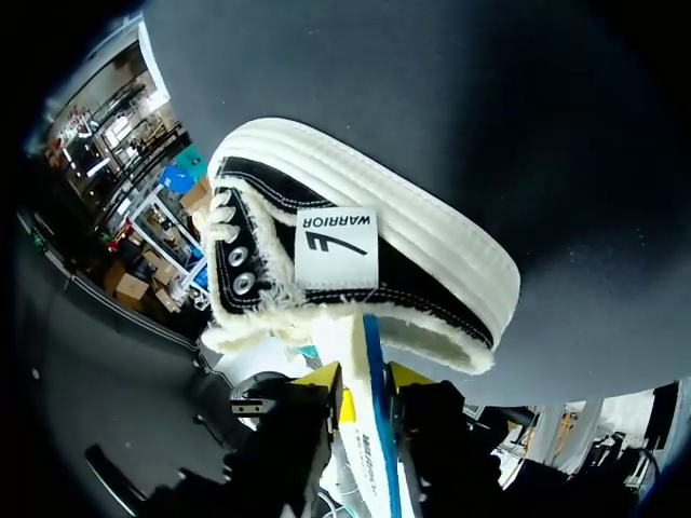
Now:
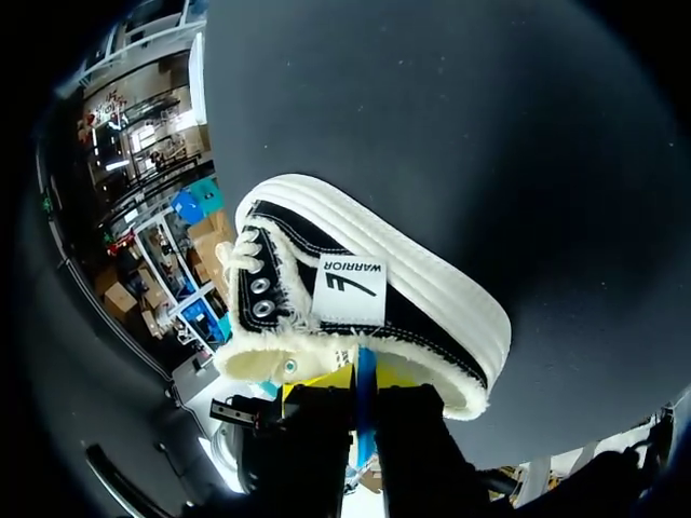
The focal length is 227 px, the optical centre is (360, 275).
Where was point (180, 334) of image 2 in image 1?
[197, 301]
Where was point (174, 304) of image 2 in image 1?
[185, 274]
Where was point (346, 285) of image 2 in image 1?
[330, 244]
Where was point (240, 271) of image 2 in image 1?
[216, 243]
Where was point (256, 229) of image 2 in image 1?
[228, 189]
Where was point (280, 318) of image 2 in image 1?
[261, 293]
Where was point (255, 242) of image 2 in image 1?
[228, 205]
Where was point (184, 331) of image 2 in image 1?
[199, 298]
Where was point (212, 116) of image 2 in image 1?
[175, 87]
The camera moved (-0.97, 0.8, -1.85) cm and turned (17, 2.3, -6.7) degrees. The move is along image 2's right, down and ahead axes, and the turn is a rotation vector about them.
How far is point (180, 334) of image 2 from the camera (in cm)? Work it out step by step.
Same point in image 1: (197, 301)
Lens distortion: too large to triangulate
Estimated depth ≈ 240.3 cm
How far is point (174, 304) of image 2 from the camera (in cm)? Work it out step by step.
Same point in image 1: (185, 274)
Lens distortion: too large to triangulate
Estimated depth ≈ 213.3 cm
